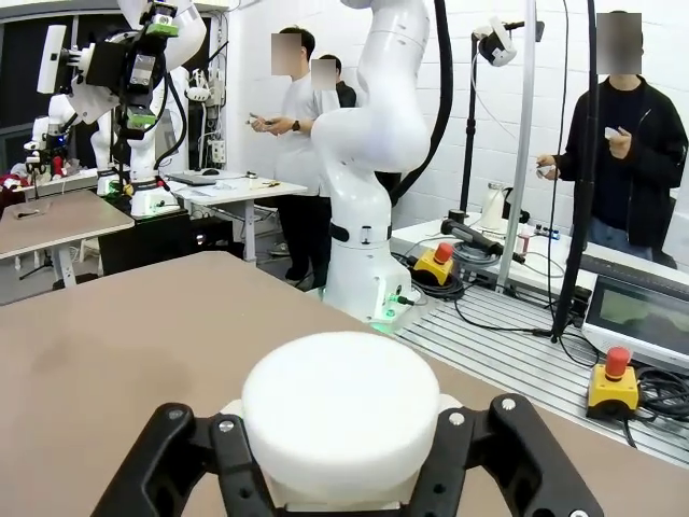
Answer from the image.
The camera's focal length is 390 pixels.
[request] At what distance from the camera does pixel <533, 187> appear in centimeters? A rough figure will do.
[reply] Approximately 216 centimetres.
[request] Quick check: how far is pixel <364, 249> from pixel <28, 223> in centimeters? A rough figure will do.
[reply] Approximately 157 centimetres.
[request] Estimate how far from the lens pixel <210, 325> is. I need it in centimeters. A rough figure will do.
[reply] Approximately 45 centimetres.
